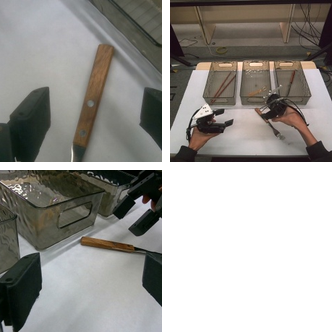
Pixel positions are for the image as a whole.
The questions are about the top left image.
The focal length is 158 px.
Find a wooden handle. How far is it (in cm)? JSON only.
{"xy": [94, 90], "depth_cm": 14.5}
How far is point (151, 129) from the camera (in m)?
0.090
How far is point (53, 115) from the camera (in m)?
0.156
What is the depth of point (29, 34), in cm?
18.1
